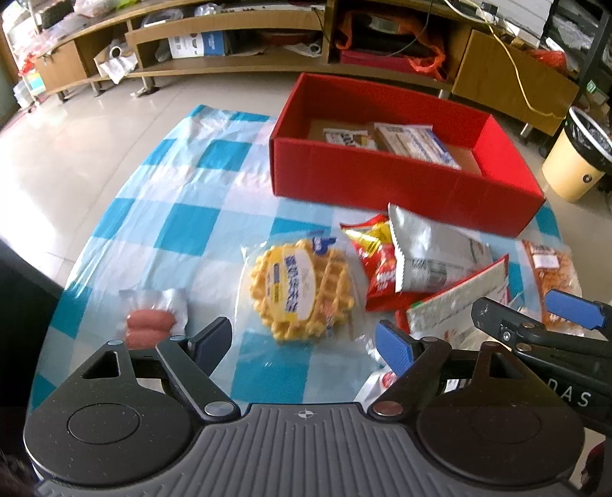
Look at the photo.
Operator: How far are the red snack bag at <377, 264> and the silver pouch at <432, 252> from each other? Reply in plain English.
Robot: Around 0.047 m, point to point.
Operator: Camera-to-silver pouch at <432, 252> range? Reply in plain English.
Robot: 0.211 m, roughly.
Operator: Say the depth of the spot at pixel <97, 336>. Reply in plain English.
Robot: Maybe 0.205 m.
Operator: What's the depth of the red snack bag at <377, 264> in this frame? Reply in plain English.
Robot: About 0.229 m.
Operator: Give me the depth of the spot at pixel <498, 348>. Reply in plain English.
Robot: Looks like 0.081 m.
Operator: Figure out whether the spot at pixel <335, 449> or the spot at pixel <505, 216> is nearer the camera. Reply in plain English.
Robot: The spot at pixel <335, 449> is nearer.
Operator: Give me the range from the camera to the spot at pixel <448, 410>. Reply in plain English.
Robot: 0.052 m, roughly.
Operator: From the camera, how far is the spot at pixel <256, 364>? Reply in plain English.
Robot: About 0.206 m.
